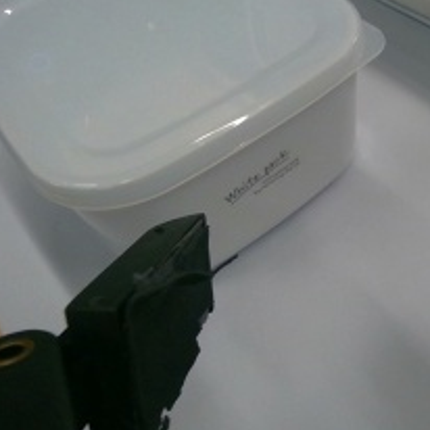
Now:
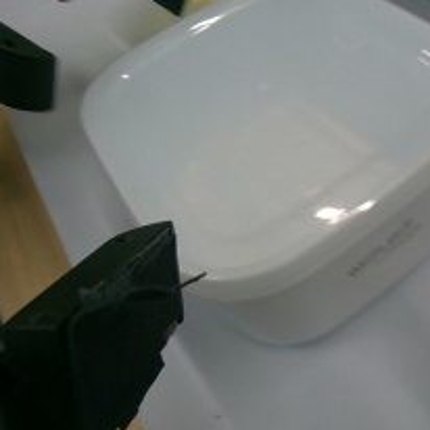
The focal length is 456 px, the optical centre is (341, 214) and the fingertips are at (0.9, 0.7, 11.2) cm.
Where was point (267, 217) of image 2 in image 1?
[138, 137]
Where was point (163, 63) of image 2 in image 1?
[52, 2]
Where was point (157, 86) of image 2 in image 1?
[43, 23]
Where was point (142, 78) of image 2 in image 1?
[28, 15]
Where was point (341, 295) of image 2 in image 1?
[221, 227]
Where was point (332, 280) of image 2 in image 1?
[208, 203]
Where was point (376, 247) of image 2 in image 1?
[253, 175]
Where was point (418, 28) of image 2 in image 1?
out of view
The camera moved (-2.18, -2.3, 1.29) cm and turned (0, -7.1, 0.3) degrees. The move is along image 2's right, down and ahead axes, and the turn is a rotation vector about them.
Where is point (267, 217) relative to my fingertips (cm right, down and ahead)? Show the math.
Match in image 1: (138, 137)
Lens distortion: small
With the camera's turn undone = (138, 137) rotated by (0, 7.1, -0.3) degrees = (202, 141)
Disparity in y = 141 - 217 = -76 px
Pixels from centre = 141 - 214 = -73 px
Depth = (focal length * move down - pixels from centre * move ahead) / disparity = (456 * (-2.3) - (-73) * 1.29) / (-76) = (-1048.8 - (-94.17)) / (-76) = -954.63 / (-76) = 12.6 cm
Right of the camera = (x - centre x) * depth / focal length = (267 - 341) * 12.6 / 456 = -2.0 cm
Down from the camera = (y - centre y) * depth / focal length = (217 - 214) * 12.6 / 456 = 0.1 cm
Offset = (right, down, depth) - fingertips = (-2.0, 0.1, 12.6) - (0.9, 0.7, 11.2) = (-2.9, -0.6, 1.4) cm
Between the fingers? maybe
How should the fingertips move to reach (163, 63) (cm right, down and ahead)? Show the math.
Match in image 1: (52, 2)
Lens distortion: small
With the camera's turn undone = (52, 2) rotated by (0, 7.1, -0.3) degrees = (125, 17)
Disparity in y = 17 - 63 = -46 px
Pixels from centre = 17 - 214 = -197 px
Depth = (focal length * move down - pixels from centre * move ahead) / disparity = (456 * (-2.3) - (-197) * 1.29) / (-46) = (-1048.8 - (-254.13)) / (-46) = -794.67 / (-46) = 17.3 cm
Right of the camera = (x - centre x) * depth / focal length = (163 - 341) * 17.3 / 456 = -6.8 cm
Down from the camera = (y - centre y) * depth / focal length = (63 - 214) * 17.3 / 456 = -5.7 cm
Offset = (right, down, depth) - fingertips = (-6.8, -5.7, 17.3) - (0.9, 0.7, 11.2) = (-7.7, -6.4, 6.1) cm
Between the fingers? no
